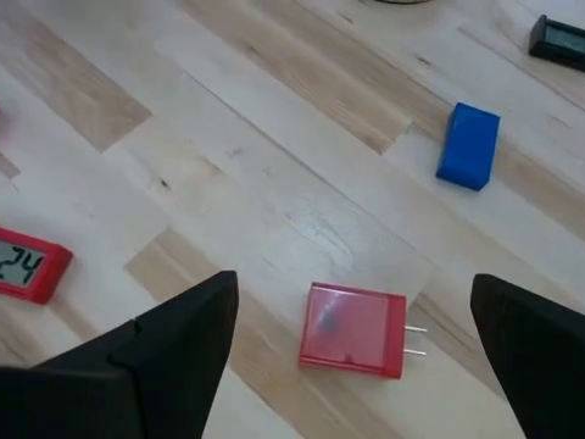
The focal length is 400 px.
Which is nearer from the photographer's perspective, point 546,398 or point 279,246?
point 546,398

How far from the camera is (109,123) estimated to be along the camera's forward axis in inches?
11.59

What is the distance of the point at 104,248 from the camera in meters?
0.258

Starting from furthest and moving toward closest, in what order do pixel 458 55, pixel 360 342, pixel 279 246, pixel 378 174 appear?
1. pixel 458 55
2. pixel 378 174
3. pixel 279 246
4. pixel 360 342

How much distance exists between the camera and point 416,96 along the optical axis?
1.035ft

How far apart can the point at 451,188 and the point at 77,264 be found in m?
0.256

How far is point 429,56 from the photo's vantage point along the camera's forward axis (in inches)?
13.13

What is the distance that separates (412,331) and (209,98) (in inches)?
8.76

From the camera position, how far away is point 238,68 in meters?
0.319

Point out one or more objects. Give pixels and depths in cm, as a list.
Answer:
- red plug-like block (351, 329): 21.5 cm

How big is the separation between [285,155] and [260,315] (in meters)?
0.115

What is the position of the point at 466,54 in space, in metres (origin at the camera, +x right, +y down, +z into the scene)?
(0.153, -0.145, 0.337)

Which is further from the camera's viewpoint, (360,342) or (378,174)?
(378,174)

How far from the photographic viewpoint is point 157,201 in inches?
10.69

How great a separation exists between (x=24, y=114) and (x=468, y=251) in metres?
0.328

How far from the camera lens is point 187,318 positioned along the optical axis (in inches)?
3.03

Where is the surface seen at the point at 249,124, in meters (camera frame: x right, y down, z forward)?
(-0.032, -0.070, 0.299)

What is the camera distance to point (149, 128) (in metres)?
0.294
